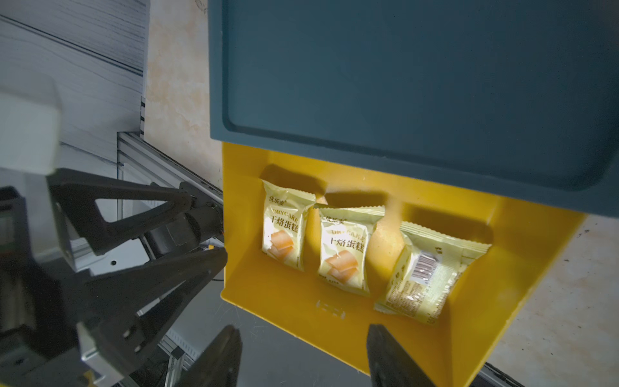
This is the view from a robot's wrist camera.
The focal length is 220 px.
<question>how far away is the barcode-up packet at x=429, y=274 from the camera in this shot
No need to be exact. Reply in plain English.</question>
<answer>Roughly 0.16 m from the viewpoint.</answer>
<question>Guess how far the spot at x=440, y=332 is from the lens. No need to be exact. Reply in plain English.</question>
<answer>Depth: 0.17 m.</answer>
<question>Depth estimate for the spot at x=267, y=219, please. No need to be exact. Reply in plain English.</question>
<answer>Looks like 0.21 m.</answer>
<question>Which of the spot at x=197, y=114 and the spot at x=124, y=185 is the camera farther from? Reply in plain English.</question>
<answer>The spot at x=197, y=114 lies farther out.</answer>
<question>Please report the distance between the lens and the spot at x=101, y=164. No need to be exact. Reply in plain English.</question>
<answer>0.49 m from the camera.</answer>
